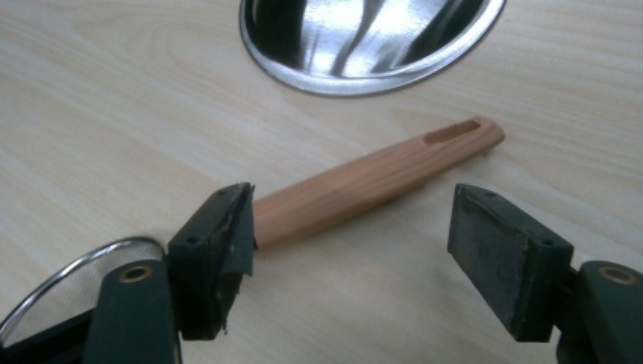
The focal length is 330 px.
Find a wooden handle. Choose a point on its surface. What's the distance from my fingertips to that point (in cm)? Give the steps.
Where the fingertips would meet: pixel (347, 201), depth ≈ 11.2 cm
Wooden handle: pixel (345, 191), depth ≈ 13.0 cm
Ahead = object depth − fingertip depth = 13.0 − 11.2 = 1.8 cm
Right of the fingertips ≈ 0.1 cm
Down from the fingertips ≈ -0.3 cm
Distance = √(ahead² + right² + down²) = √(1.8² + 0.1² + (-0.3)²) = 1.8 cm
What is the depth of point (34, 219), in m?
0.18
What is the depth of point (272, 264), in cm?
14.3
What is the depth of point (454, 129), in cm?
13.8
